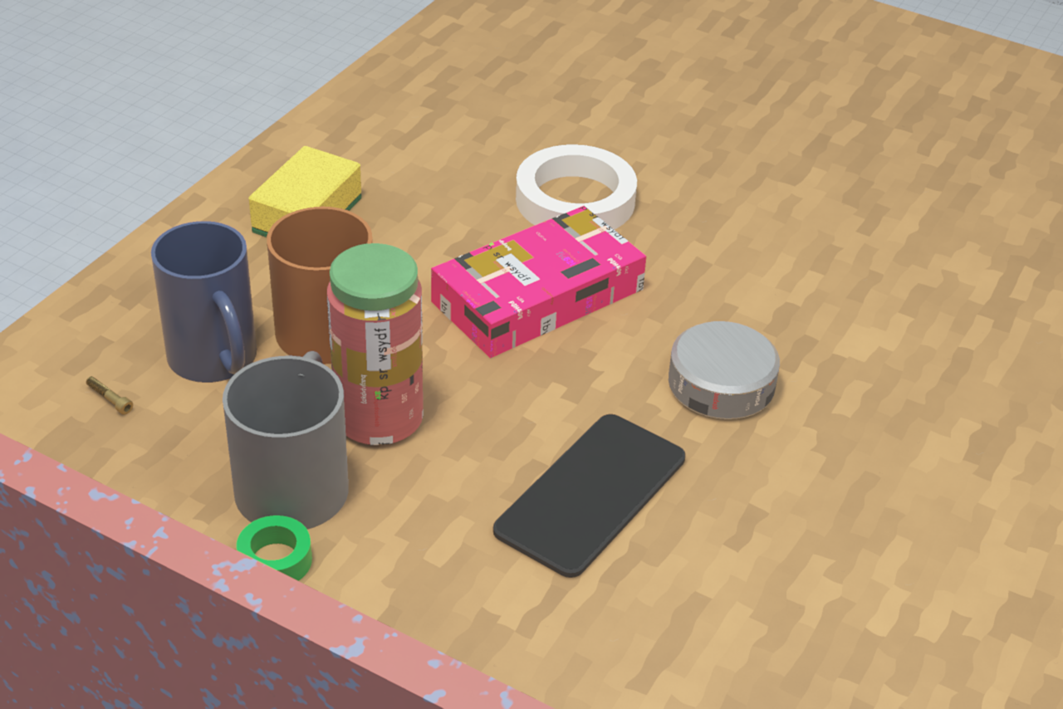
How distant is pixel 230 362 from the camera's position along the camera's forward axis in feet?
4.118

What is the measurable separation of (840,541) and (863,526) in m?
0.025

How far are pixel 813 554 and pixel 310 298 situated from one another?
0.426 meters

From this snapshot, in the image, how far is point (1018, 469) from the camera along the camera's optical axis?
4.076ft

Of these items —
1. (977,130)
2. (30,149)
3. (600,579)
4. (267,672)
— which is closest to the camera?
(267,672)

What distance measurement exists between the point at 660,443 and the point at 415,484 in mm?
188

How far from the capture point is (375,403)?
1200 mm

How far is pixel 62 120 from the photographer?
286.4 centimetres

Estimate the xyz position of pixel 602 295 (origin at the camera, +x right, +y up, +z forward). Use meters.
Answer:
(0.059, 0.049, 1.358)

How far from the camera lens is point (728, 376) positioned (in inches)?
49.50

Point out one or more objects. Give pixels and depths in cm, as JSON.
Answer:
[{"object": "mug", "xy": [304, 285], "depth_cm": 125.1}, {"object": "jar", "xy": [377, 341], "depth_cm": 116.1}]

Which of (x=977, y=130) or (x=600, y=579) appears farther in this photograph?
(x=977, y=130)

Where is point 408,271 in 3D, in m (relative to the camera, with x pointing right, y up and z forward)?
(-0.087, 0.059, 1.159)

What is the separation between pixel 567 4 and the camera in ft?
5.740

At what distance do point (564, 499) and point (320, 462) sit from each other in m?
0.181

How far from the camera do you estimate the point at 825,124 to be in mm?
1591

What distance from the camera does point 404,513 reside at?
1185 mm

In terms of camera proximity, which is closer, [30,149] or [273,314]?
[273,314]
